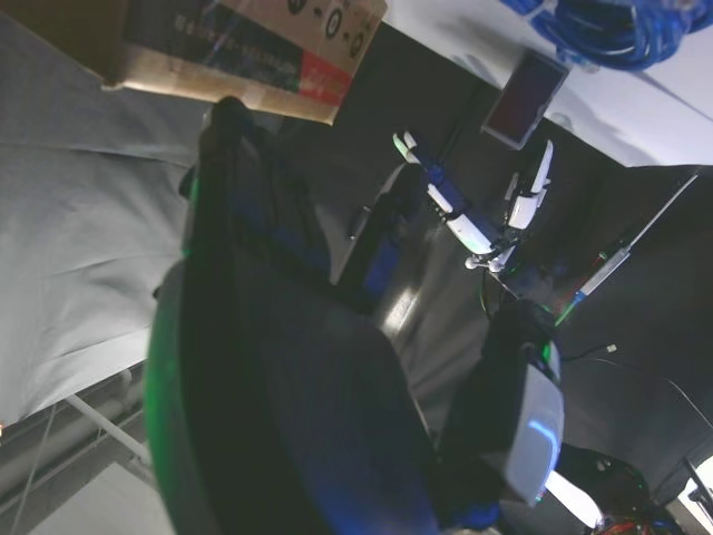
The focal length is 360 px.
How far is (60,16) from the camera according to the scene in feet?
0.492

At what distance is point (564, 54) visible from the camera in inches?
6.72

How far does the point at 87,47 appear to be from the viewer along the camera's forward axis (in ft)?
0.508
